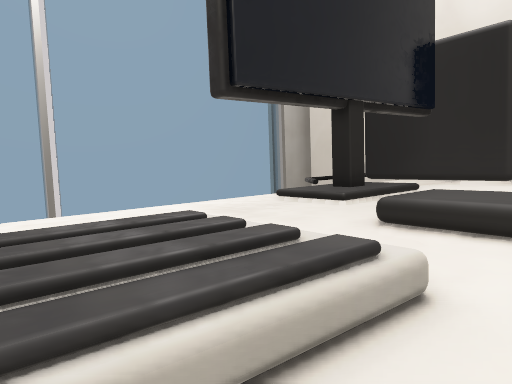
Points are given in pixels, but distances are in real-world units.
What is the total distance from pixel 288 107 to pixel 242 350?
3.005m

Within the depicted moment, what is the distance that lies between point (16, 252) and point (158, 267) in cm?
7.7

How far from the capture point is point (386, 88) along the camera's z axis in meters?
0.796

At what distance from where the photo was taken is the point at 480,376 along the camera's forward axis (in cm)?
12.2

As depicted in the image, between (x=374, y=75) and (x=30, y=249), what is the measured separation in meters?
0.733

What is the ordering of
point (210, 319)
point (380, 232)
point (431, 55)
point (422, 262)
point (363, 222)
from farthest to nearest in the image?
point (431, 55) → point (363, 222) → point (380, 232) → point (422, 262) → point (210, 319)

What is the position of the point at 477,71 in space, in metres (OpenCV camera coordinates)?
(0.576, -0.313, 0.961)

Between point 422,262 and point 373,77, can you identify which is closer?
point 422,262

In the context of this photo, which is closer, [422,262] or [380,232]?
[422,262]

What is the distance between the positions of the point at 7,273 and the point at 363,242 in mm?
153

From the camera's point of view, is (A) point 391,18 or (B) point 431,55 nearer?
(A) point 391,18

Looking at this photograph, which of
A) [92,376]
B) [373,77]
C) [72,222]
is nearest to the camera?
[92,376]

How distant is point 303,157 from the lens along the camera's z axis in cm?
314.7

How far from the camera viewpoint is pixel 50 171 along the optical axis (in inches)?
72.86

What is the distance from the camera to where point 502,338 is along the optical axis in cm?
14.6

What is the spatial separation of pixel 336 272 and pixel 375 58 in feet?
2.350

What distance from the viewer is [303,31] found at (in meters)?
0.634

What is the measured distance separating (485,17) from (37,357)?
221.7cm

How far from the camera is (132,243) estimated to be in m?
0.215

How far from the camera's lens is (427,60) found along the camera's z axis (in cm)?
89.9

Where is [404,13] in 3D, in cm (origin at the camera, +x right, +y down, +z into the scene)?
(33.3, -40.0, 82.8)

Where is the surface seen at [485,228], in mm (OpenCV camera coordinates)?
(202, 32, 324)

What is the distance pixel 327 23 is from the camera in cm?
67.1
